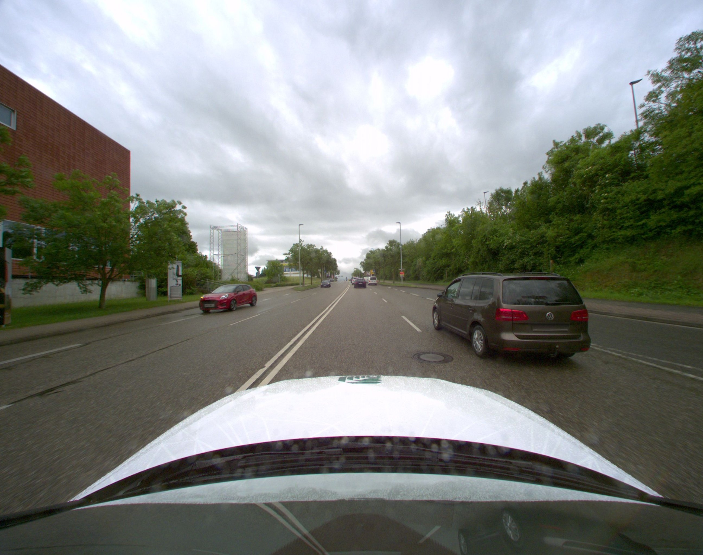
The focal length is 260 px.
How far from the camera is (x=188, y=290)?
2833 cm

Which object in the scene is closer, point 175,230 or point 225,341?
point 225,341

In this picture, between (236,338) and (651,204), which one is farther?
(651,204)

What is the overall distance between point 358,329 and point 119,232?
1409 centimetres

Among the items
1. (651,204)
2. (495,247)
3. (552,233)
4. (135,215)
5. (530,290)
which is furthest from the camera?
(495,247)

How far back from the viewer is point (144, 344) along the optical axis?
7.05m

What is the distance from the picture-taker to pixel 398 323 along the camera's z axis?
28.3 feet

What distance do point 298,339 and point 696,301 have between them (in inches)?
530

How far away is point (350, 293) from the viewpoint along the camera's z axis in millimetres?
25264

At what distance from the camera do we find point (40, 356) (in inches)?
255

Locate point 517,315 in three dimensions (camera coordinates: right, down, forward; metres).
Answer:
(2.46, 0.59, 4.01)

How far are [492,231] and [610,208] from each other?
328 inches

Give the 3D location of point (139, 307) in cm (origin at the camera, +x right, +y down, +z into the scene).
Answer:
(-1355, 193, 1646)

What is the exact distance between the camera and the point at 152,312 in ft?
47.5

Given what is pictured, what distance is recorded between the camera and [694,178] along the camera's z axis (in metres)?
10.2

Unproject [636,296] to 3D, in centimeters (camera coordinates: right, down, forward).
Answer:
(1173, 84, 1103)

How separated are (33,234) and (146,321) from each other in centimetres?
716

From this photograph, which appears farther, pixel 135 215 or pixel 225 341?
pixel 135 215

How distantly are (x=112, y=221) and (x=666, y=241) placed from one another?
86.0 ft

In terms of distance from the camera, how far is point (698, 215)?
10495 millimetres

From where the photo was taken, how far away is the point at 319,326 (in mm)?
8390

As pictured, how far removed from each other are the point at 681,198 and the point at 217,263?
4422 cm

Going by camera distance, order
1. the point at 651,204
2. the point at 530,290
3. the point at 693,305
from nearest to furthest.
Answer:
1. the point at 530,290
2. the point at 693,305
3. the point at 651,204
